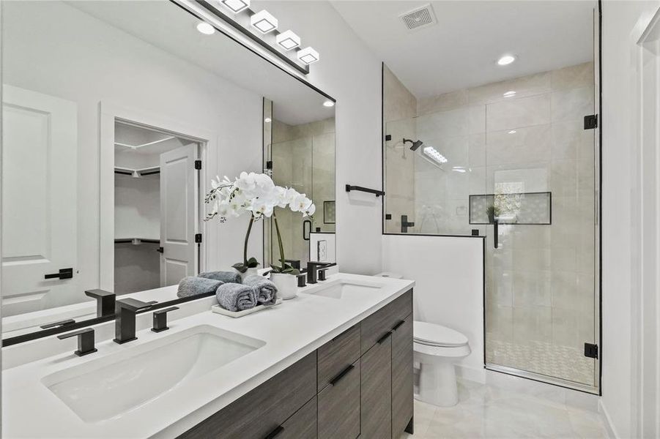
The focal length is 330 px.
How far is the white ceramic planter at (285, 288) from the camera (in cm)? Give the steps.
Endpoints: (270, 279), (297, 279)
True span ≈ 12.1 cm
Span in the image = 297 - 270 = 27 px
Depth = focal length · true span / span in the image = 330 · 12.1 / 27 = 147.9 cm
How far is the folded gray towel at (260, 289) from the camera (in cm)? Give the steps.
Endpoints: (250, 274), (272, 304)
True span ≈ 14.4 cm
Span in the image = √((272 - 250)² + (304 - 274)²) = 37 px
Depth = focal length · true span / span in the image = 330 · 14.4 / 37 = 128.4 cm
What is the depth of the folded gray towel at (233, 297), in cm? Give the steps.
Endpoints: (215, 297), (256, 298)
True span ≈ 15.1 cm
Span in the image = √((256 - 215)² + (298 - 297)²) = 41 px
Depth = focal length · true span / span in the image = 330 · 15.1 / 41 = 121.5 cm
